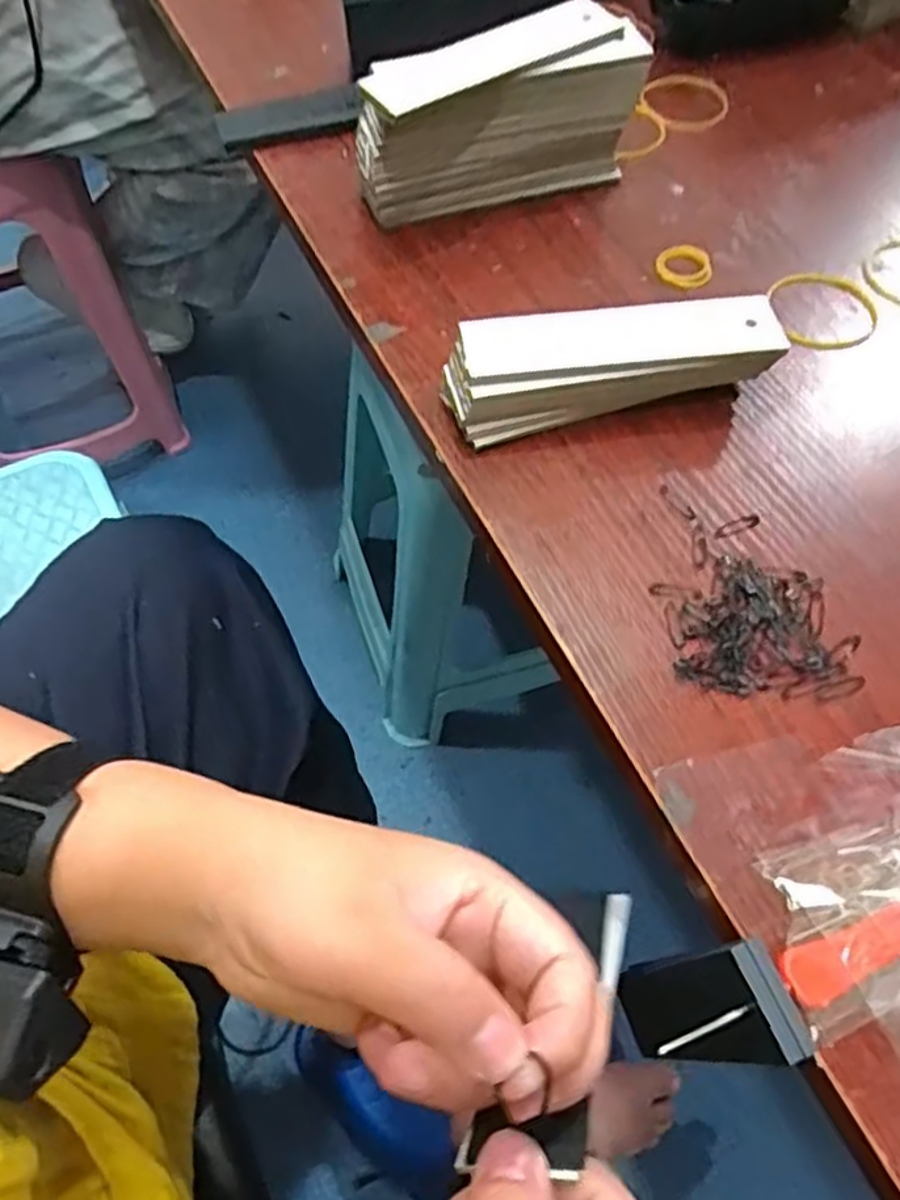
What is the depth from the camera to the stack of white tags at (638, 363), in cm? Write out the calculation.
Edge pixels: (443, 396), (774, 310)
Real span across the view: about 14.0 cm
Span in the image = sqrt((774 - 443)^2 + (396 - 310)^2) = 342 px
Focal length: about 820 px
Depth = focal length * real span / span in the image = 820 * 14.0 / 342 = 33.6 cm
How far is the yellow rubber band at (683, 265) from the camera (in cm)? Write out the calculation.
Edge pixels: (654, 267), (712, 268)
Real span across the view: about 2.7 cm
Span in the image = sqrt((712 - 654)^2 + (268 - 267)^2) = 58 px
Depth = focal length * real span / span in the image = 820 * 2.7 / 58 = 38.2 cm
